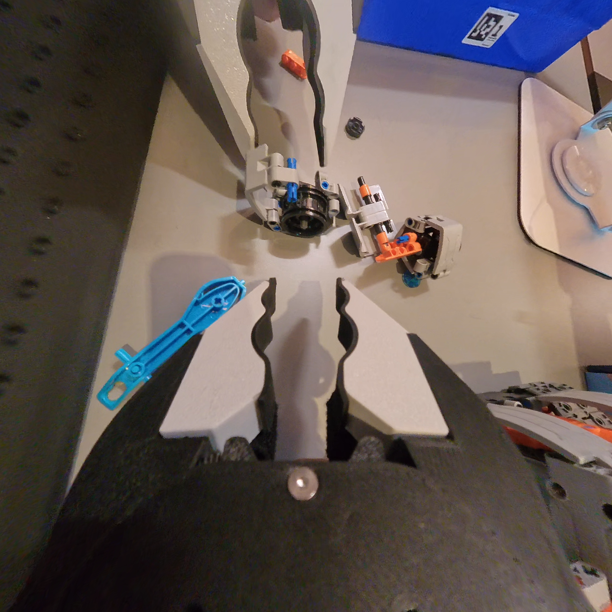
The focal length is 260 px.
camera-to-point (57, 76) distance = 0.14 m
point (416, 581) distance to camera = 0.04 m
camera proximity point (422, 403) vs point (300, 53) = point (422, 403)
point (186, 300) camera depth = 0.16 m
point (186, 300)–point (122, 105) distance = 0.12 m
